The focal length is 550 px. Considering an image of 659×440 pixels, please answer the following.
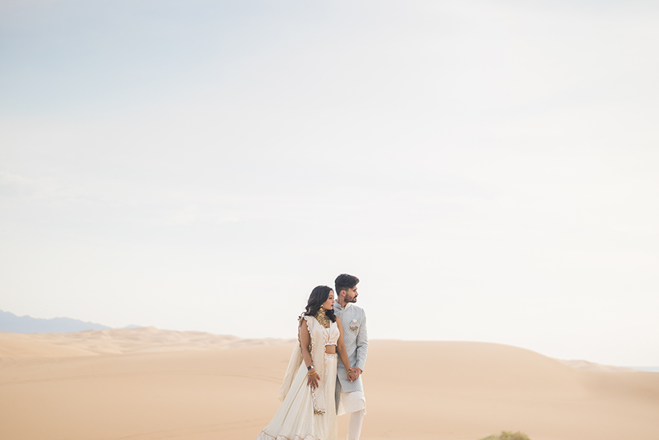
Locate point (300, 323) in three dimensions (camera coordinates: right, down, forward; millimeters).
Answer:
(-330, 1180, 6228)

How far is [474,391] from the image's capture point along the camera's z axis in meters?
15.4

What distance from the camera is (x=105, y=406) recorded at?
36.0ft

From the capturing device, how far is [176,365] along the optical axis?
670 inches

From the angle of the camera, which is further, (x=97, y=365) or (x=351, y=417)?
(x=97, y=365)

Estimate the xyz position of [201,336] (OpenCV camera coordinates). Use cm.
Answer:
(-1144, 1048, 4899)

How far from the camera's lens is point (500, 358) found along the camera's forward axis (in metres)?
18.4

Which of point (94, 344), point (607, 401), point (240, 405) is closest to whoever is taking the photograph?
point (240, 405)

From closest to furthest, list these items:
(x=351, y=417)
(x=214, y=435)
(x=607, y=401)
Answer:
(x=351, y=417) < (x=214, y=435) < (x=607, y=401)

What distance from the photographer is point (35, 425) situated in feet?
31.5

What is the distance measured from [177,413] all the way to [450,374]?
895 cm

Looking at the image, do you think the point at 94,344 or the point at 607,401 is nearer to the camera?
the point at 607,401

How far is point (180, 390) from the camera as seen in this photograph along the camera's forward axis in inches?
518

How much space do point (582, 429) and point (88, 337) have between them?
132ft

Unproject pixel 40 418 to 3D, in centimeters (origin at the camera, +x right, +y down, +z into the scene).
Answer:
(-525, 361, 996)

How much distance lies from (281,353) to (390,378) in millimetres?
4564

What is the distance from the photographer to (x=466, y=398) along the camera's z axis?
14.5 meters

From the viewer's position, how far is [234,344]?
39.8 meters

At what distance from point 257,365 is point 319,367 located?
11.8 meters

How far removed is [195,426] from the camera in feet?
33.3

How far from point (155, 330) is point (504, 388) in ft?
130

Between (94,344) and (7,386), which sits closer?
(7,386)

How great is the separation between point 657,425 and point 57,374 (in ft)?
50.2
